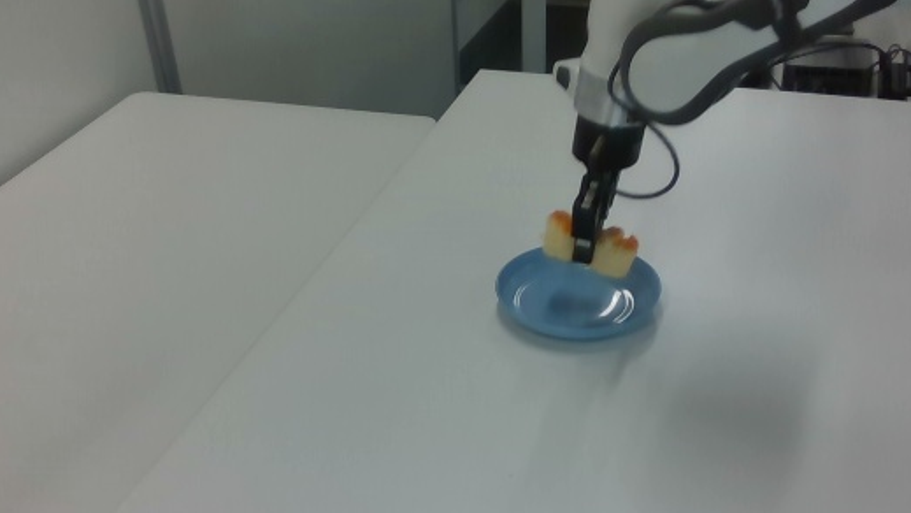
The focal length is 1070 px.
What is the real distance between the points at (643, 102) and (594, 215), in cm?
18.9
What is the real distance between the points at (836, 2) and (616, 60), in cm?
24.5
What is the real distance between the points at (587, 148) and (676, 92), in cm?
19.5
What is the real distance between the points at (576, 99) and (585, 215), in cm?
12.3
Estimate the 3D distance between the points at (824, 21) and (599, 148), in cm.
29.5
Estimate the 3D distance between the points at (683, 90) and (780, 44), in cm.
8.9
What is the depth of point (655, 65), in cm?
96.2
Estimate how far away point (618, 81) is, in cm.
109.3
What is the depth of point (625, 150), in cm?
114.4
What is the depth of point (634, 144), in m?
1.146
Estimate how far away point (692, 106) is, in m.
0.972
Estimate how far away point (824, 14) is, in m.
0.888
